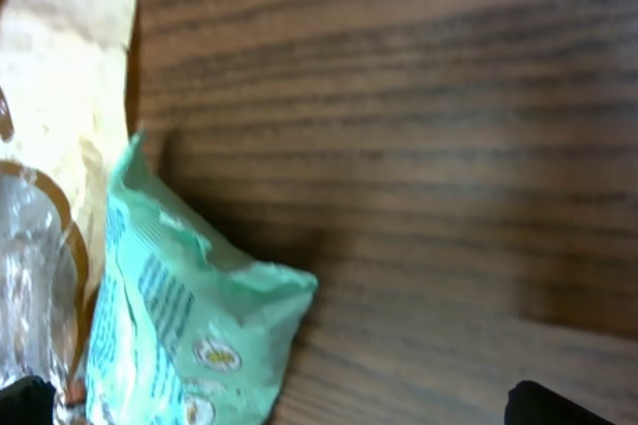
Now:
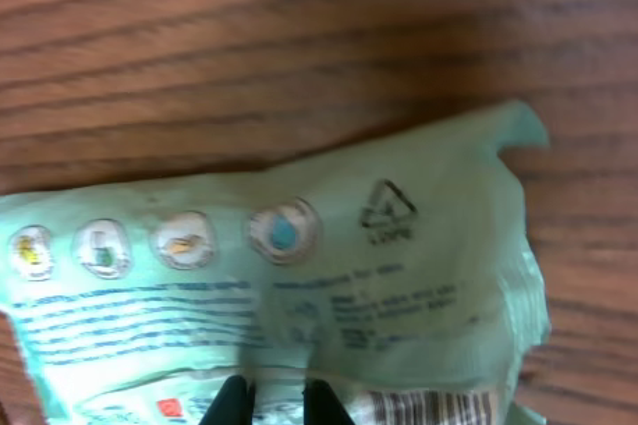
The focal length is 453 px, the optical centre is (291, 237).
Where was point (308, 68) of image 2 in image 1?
[406, 234]
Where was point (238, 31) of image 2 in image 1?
[358, 199]
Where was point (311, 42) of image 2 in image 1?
[411, 217]
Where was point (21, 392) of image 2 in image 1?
hidden
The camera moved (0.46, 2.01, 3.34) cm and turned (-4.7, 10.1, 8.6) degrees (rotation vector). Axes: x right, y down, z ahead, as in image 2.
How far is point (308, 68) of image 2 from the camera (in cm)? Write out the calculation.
Same point in image 1: (406, 234)
Lens distortion: small
With the camera's turn undone = (406, 234) rotated by (4.7, -10.1, -8.6) degrees = (320, 186)
Disparity in y = 186 - 68 = 118 px
Pixels from centre = 186 - 237 = -51 px
Depth = (focal length * move down - pixels from centre * move ahead) / disparity = (453 * 2.01 - (-51) * 3.34) / 118 = (910.53 - (-170.34)) / 118 = 1080.87 / 118 = 9.2 cm
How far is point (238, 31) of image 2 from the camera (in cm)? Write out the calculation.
Same point in image 1: (358, 199)
Lens distortion: small
With the camera's turn undone = (358, 199) rotated by (4.7, -10.1, -8.6) degrees = (269, 158)
Disparity in y = 158 - 31 = 127 px
Pixels from centre = 158 - 237 = -79 px
Depth = (focal length * move down - pixels from centre * move ahead) / disparity = (453 * 2.01 - (-79) * 3.34) / 127 = (910.53 - (-263.86)) / 127 = 1174.39 / 127 = 9.2 cm
